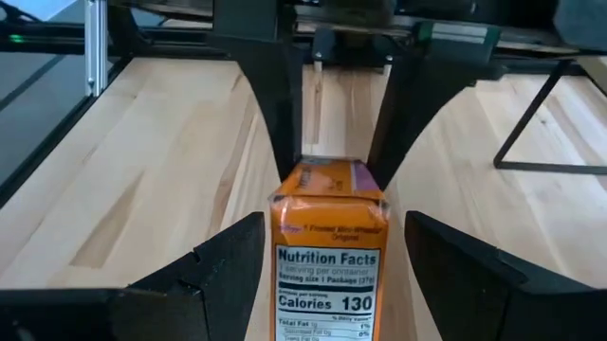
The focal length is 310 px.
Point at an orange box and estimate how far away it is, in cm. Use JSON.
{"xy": [327, 203], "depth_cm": 10.4}
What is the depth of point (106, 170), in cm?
34.4
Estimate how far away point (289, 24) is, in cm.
11.6
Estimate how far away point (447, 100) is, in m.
0.110
